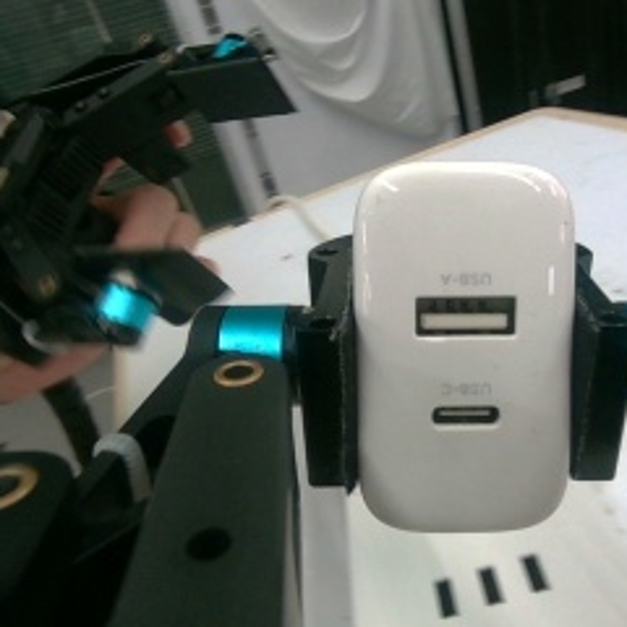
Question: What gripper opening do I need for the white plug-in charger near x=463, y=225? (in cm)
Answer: 3.3 cm

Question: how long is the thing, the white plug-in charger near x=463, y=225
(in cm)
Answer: 5.8 cm

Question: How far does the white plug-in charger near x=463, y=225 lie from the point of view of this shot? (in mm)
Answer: 87 mm

